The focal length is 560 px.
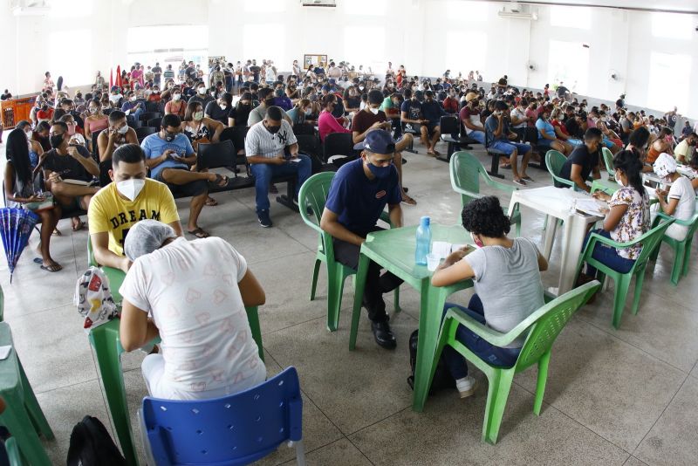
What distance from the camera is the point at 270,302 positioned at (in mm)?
4227

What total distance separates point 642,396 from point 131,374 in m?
3.02

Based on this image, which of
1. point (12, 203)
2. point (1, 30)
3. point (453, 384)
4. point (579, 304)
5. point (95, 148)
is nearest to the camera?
point (579, 304)

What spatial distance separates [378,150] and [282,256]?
6.62 feet

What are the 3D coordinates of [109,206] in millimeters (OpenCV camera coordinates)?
(-1417, -157, 3287)

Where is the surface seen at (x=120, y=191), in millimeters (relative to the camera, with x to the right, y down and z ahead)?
(-1356, -246, 3303)

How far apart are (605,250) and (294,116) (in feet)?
17.1

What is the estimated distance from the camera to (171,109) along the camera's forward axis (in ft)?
27.6

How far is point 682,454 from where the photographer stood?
2811mm

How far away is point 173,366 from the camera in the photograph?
2.09 meters

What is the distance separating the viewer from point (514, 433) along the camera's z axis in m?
2.90

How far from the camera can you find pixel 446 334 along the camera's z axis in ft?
9.50

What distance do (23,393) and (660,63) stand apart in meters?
21.6

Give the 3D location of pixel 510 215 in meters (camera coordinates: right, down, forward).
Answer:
(1.40, -0.15, 4.79)

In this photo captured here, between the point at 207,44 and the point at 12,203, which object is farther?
the point at 207,44

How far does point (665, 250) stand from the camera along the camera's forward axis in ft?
18.9

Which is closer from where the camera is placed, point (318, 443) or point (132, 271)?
point (132, 271)

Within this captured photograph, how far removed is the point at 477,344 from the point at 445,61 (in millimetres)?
24409

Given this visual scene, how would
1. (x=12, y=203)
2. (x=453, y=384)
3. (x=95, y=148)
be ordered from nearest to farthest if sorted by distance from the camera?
(x=453, y=384) < (x=12, y=203) < (x=95, y=148)

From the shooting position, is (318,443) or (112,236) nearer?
(318,443)

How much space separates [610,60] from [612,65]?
7.7 inches

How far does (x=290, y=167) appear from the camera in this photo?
20.4 ft

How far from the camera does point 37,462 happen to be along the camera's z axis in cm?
219
